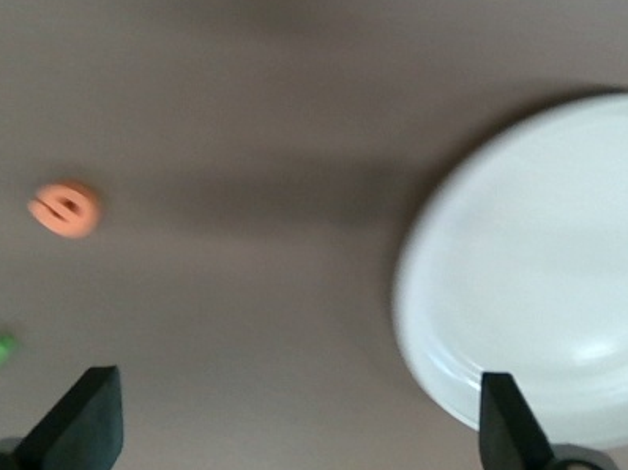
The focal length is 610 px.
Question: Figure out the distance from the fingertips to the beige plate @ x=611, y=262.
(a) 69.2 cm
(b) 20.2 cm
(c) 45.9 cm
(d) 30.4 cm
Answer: (b)

